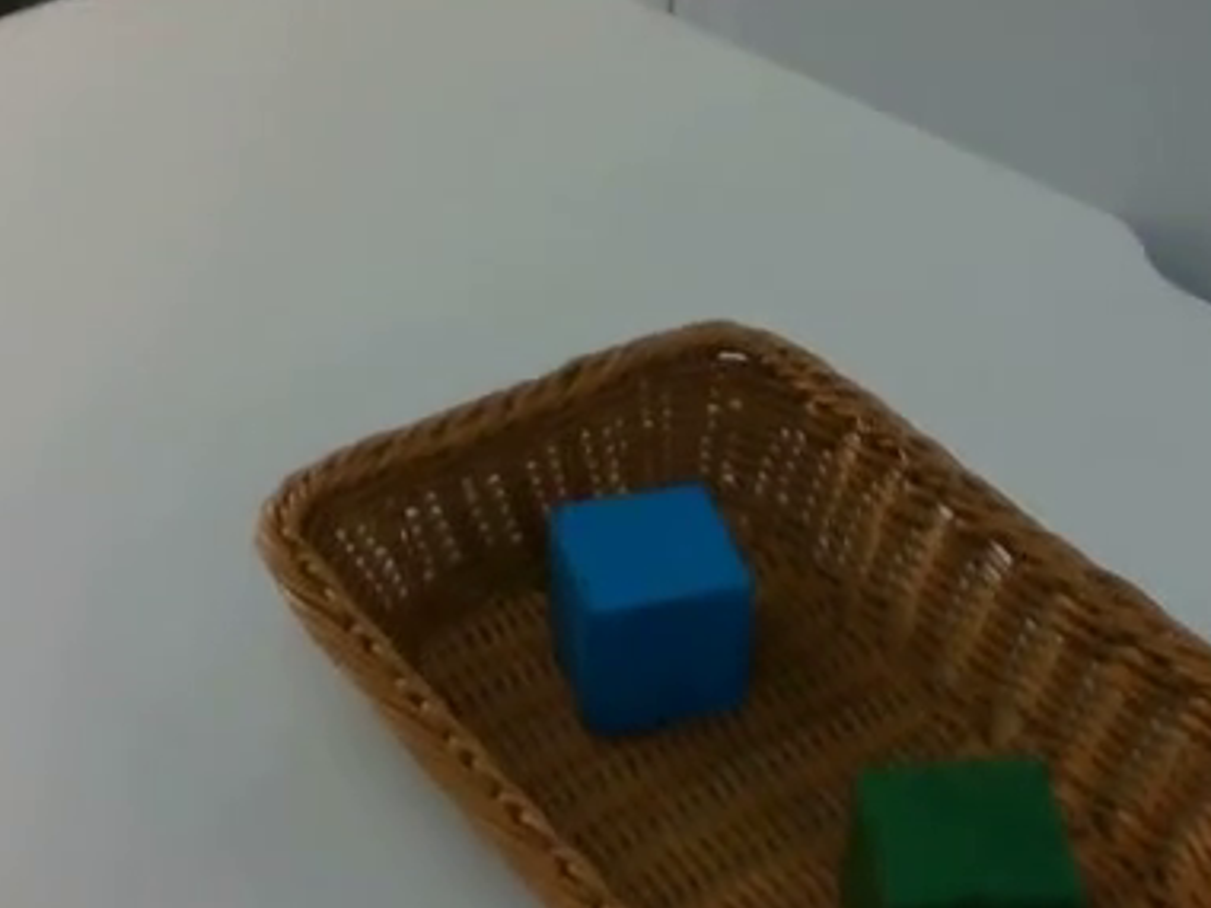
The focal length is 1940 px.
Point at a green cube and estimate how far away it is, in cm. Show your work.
Location: (960, 884)
Edges: (846, 903), (1081, 887)
Apparent span = √((1081 - 846)² + (903 - 887)²) = 236 px
True span ≈ 6.1 cm
Distance from the camera = focal length · true span / apparent span = 1940 · 6.1 / 236 = 50.1 cm
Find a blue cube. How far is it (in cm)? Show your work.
Location: (651, 587)
Edges: (633, 496), (673, 722)
Apparent span = √((673 - 633)² + (722 - 496)²) = 230 px
True span ≈ 6.8 cm
Distance from the camera = focal length · true span / apparent span = 1940 · 6.8 / 230 = 57.4 cm
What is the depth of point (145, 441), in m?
0.692
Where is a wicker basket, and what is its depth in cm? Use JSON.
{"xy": [935, 622], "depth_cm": 59.2}
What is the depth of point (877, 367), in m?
0.737
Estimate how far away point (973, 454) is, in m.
0.699
